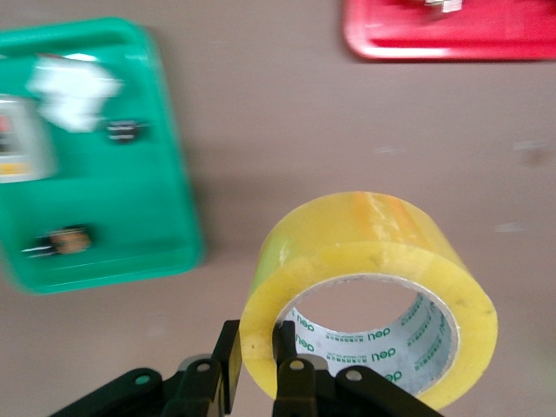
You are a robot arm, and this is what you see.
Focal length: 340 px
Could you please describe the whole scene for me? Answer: A black gripper is at the rim of a roll of yellowish tape above a plain brownish surface. To the left is a green tray holding a few blurry items, including something white and crumpled and some small dark objects. Part of a red tray shows at the top right.
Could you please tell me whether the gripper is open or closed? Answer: Partly open, around the tape's rim
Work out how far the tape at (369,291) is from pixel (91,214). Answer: 0.438 m
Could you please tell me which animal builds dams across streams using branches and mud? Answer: Beavers build dams across streams using branches and mud.
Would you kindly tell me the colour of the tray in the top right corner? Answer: The tray in the top right corner is red.
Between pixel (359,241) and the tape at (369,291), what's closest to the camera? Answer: pixel (359,241)
